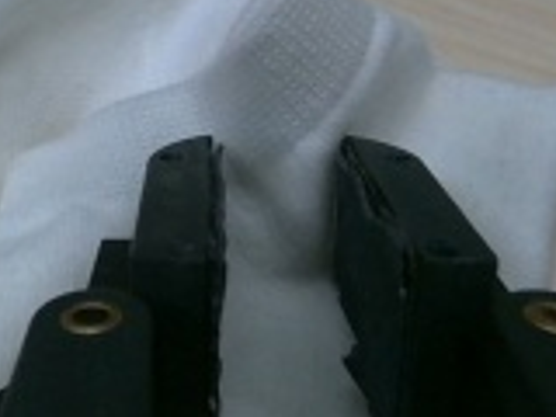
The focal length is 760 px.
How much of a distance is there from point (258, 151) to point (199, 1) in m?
0.03

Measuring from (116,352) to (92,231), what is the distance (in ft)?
0.12

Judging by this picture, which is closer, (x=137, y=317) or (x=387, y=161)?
(x=137, y=317)

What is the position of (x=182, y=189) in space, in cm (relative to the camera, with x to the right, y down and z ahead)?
(-1.1, -0.2, 8.3)

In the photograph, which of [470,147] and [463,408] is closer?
[463,408]

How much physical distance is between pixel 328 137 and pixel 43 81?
4.4cm

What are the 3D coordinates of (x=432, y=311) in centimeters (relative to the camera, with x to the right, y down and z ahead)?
(1.4, 1.0, 7.4)

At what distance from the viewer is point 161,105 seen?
0.10 metres

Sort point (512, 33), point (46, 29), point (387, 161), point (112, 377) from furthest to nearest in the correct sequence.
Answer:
1. point (512, 33)
2. point (46, 29)
3. point (387, 161)
4. point (112, 377)

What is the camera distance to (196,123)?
102mm

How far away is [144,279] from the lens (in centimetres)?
7.3

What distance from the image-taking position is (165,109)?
10.4cm

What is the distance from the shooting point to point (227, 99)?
0.332ft

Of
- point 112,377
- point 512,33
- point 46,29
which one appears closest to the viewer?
point 112,377

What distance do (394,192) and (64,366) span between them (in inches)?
1.61

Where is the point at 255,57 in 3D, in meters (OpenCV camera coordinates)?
(-0.003, -0.020, 0.100)

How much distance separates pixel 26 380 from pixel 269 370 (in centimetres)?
3.9

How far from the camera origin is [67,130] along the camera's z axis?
0.347ft

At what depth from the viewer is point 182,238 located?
0.07m

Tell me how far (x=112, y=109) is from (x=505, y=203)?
5.4 centimetres

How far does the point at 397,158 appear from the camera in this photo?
94 mm

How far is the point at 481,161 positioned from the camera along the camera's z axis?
103mm

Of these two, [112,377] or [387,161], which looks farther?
[387,161]
